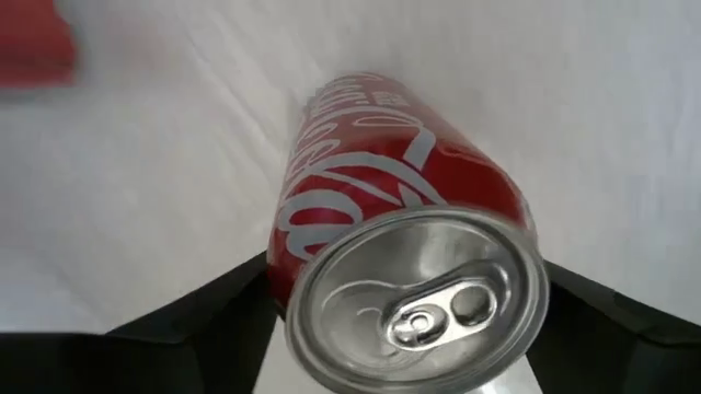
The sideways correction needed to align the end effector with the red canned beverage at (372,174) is 0.006 m left.
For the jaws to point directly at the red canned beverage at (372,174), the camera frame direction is up.
